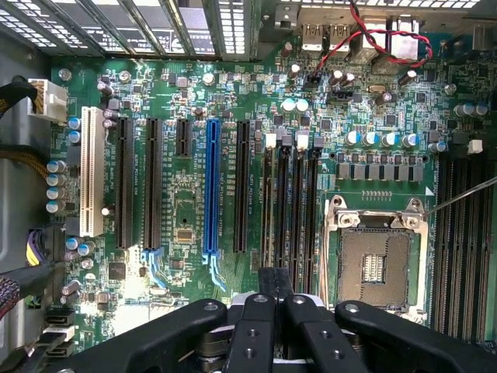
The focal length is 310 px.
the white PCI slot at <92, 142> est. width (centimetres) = 1.4
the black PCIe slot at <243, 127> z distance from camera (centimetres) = 20.5
